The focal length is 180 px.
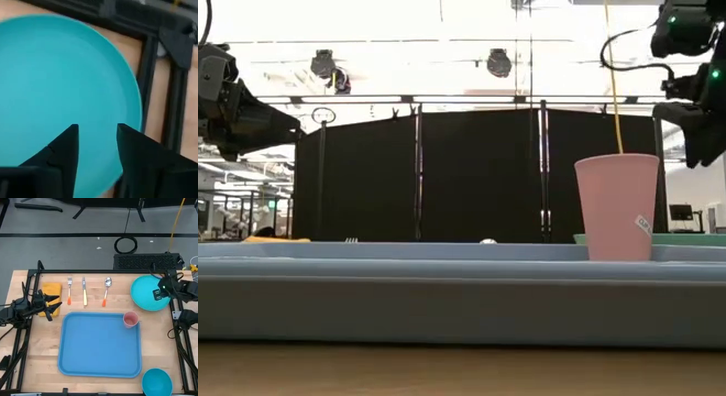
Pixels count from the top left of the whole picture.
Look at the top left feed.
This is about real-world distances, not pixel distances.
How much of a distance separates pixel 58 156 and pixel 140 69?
0.234 metres

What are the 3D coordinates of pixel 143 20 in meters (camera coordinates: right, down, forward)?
(0.070, -0.127, 0.295)

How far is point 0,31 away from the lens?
22.6cm

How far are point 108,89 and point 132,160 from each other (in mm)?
176

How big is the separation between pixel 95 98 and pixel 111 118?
0.036 meters

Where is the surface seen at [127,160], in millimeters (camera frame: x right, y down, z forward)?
(14, 31, 90)

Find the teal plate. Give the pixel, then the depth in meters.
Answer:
(30,82), 0.236 meters

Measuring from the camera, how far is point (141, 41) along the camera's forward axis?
0.299 metres

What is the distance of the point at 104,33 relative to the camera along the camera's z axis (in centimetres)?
28.5

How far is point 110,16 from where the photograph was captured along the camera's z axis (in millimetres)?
279

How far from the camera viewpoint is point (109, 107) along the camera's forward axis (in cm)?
25.0

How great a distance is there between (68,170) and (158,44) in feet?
0.888

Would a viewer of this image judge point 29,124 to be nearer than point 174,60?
Yes

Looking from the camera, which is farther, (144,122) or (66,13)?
(66,13)

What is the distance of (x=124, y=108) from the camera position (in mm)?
249

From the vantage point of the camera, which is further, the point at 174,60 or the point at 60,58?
the point at 174,60

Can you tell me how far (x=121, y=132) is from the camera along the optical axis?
0.097m

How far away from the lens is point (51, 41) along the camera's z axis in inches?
9.95
